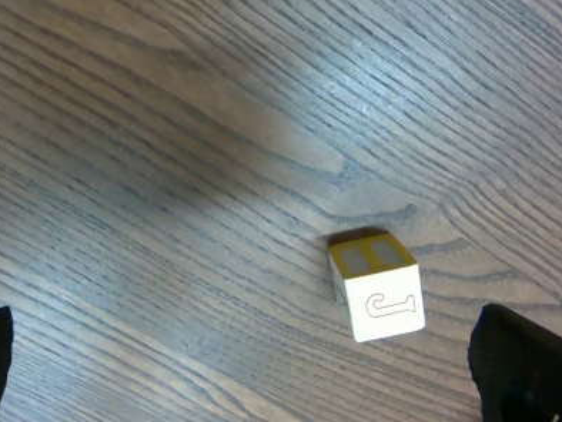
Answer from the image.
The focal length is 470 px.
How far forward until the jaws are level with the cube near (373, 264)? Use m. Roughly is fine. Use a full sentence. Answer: Measured along the approach axis, the fingertips are short of the cube near (373, 264) by 0.08 m.
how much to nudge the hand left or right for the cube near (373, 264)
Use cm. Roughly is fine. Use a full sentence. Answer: The lateral move that lines the hand up with the cube near (373, 264) is 6 cm right.
